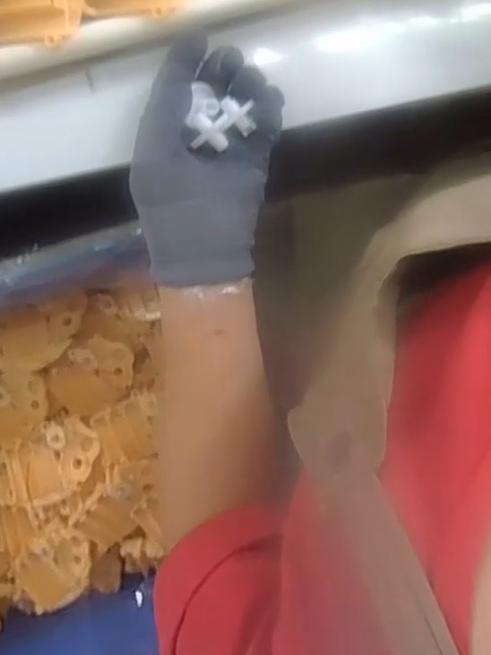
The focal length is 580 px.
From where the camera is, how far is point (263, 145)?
350 mm

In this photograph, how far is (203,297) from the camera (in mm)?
344

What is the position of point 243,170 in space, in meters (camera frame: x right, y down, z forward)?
(-0.001, -0.098, 0.349)

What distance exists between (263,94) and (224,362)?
0.532 ft

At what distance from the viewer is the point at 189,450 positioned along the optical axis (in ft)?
1.26

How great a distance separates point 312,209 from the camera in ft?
1.85

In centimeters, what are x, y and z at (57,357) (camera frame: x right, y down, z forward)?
(-19.6, 2.1, 68.6)

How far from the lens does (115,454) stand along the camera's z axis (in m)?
0.68

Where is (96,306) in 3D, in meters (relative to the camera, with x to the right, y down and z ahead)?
(-0.158, -0.032, 0.674)

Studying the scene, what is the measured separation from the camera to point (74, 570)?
0.73 metres

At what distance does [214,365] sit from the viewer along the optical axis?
367mm

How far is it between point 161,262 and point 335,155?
27.8 cm

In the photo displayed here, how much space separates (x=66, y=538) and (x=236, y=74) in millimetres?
555

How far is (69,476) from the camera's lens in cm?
69.7

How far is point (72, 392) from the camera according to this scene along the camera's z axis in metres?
0.70

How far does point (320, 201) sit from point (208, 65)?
253 mm

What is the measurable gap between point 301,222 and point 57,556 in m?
0.43
